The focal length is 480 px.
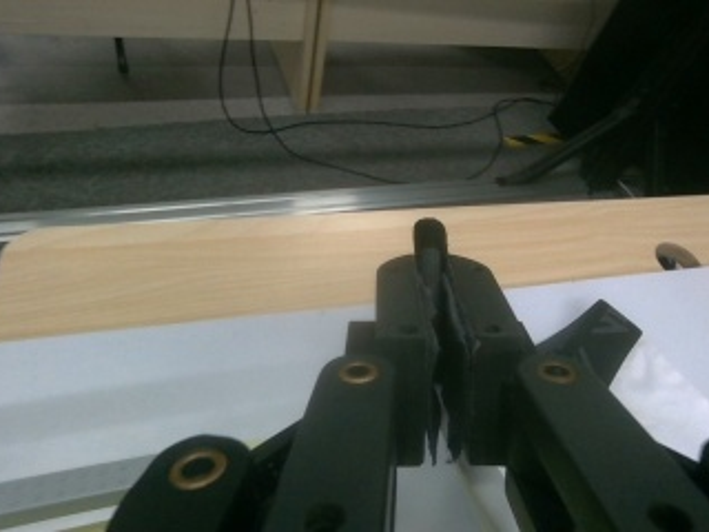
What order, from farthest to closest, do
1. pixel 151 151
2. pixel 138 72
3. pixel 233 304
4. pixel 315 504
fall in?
pixel 138 72 → pixel 151 151 → pixel 233 304 → pixel 315 504

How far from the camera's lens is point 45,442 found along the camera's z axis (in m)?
0.241

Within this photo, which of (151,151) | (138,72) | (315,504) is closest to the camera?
(315,504)

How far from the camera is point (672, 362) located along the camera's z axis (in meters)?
0.334

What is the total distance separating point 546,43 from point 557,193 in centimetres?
51.5

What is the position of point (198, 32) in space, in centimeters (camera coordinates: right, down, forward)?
(-38.3, -57.5, 119.5)

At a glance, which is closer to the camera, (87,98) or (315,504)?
(315,504)

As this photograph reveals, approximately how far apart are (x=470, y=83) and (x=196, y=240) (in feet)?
5.479

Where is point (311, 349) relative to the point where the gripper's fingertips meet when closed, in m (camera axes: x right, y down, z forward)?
(-0.043, 0.044, 0.183)

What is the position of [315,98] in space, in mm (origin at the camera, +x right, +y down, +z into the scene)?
(-116, -509, 1465)

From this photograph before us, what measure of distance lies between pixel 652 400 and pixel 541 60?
2023 millimetres

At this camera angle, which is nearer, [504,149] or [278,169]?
[278,169]

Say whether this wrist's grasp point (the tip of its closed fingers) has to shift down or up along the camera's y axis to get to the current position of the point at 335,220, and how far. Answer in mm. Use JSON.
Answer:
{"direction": "up", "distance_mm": 43}

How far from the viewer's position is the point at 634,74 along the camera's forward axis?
1.286 metres

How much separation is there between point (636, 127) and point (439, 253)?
59.13 inches

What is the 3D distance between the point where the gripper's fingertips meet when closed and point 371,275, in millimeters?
252

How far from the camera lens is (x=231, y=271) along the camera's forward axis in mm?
344

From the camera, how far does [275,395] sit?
0.897ft

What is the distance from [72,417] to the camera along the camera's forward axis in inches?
9.81

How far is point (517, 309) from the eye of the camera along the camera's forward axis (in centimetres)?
33.9

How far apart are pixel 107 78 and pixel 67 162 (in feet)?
1.172

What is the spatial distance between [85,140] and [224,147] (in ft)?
1.126

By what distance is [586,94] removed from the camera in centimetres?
143.0

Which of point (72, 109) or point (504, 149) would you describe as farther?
point (504, 149)

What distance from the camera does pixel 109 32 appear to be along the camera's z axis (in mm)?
1145

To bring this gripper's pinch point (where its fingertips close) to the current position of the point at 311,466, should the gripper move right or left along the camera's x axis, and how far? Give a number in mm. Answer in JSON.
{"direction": "left", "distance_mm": 22}

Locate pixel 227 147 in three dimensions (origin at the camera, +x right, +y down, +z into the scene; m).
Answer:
(-0.350, -0.327, 1.343)
